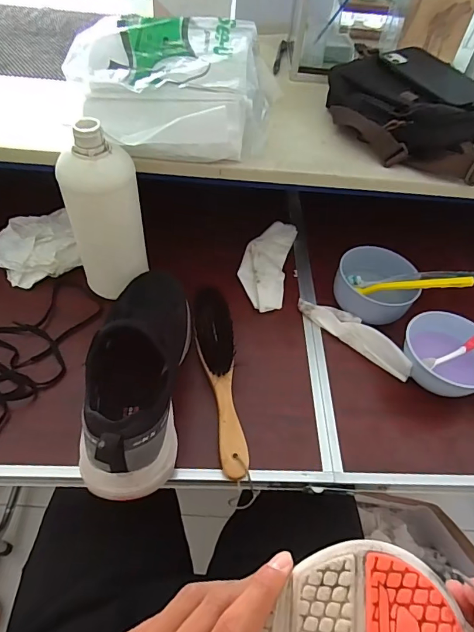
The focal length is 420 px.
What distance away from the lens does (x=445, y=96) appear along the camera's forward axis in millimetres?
544

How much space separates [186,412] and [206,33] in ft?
1.563

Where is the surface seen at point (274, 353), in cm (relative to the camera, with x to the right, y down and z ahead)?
(4.7, 4.7, 53.7)

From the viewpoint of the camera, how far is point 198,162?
0.514 meters

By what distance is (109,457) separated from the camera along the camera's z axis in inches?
13.41

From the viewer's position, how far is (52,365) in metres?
0.509

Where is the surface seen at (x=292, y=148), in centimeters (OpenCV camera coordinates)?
(7.3, -22.0, 55.5)

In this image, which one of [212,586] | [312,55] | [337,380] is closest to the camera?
[212,586]

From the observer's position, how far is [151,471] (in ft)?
1.246

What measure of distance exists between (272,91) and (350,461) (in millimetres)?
522

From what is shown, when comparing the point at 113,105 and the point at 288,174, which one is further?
the point at 288,174

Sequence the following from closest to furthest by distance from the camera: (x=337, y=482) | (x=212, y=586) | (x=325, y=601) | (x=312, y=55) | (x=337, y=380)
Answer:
(x=325, y=601) < (x=212, y=586) < (x=337, y=482) < (x=337, y=380) < (x=312, y=55)

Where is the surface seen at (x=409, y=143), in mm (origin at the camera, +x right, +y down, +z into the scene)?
(216, -216, 528)

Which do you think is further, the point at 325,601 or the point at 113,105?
the point at 113,105

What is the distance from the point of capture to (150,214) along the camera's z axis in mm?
610

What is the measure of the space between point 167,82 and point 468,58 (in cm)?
51.0

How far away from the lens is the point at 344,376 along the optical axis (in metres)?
0.519

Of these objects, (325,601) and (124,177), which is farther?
(124,177)

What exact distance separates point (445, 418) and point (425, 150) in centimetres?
32.8

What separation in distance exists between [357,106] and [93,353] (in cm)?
45.8

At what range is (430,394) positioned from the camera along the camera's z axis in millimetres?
506

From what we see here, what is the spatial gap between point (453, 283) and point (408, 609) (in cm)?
43.0

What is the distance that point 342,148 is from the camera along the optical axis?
567mm
